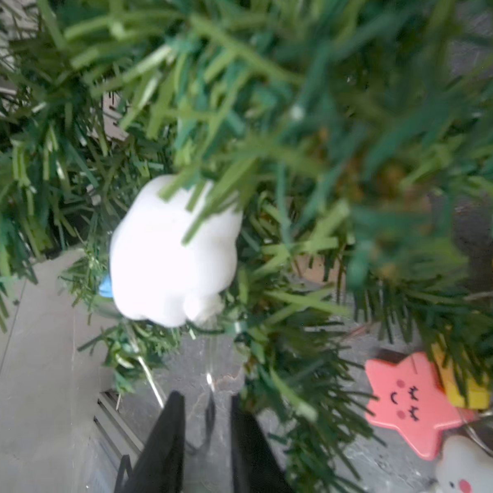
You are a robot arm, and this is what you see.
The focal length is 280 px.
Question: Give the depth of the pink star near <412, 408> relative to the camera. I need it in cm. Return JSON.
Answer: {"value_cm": 18.0}

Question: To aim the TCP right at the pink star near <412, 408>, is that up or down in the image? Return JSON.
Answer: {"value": "down"}

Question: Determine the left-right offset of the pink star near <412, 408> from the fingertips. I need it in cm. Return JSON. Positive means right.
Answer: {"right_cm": 13.1}

